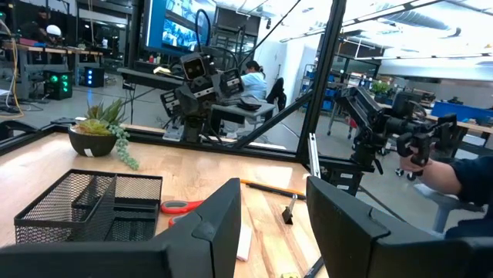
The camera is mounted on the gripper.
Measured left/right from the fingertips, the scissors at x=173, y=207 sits 5.5 inches left.
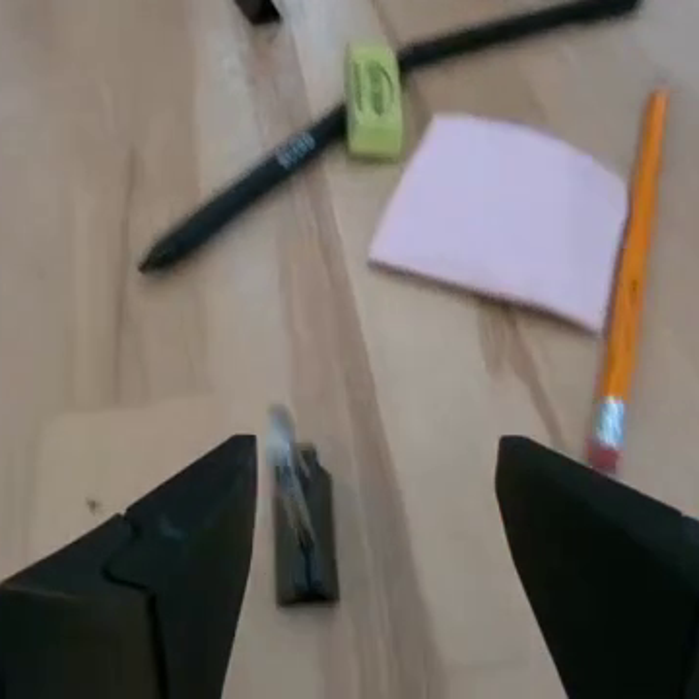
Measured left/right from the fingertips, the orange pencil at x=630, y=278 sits 3.5 inches right.
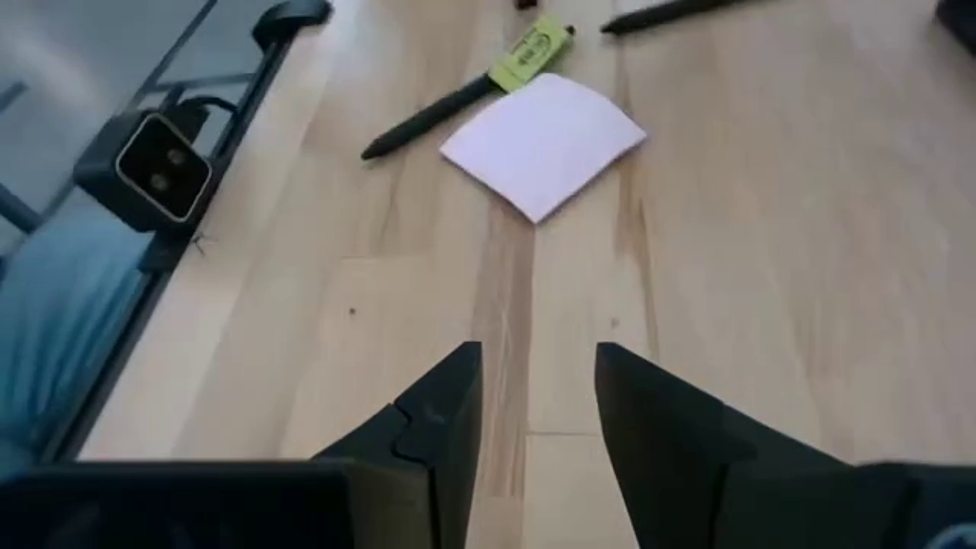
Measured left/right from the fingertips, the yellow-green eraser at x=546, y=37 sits 0.8 inches right.
